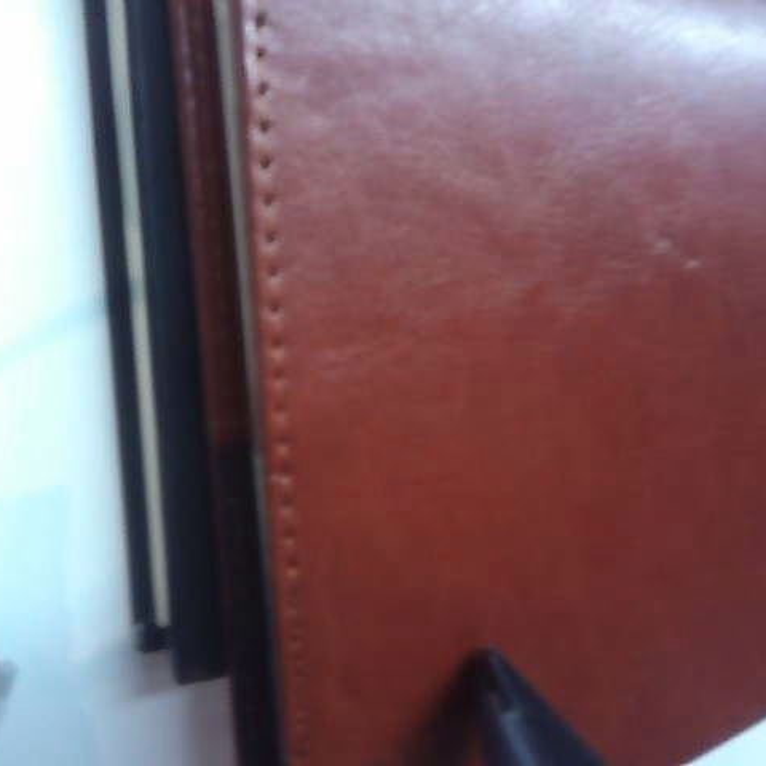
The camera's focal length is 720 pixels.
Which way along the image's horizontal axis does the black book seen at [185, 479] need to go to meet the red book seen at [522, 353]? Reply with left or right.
right
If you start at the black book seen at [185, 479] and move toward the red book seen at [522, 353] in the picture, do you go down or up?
up
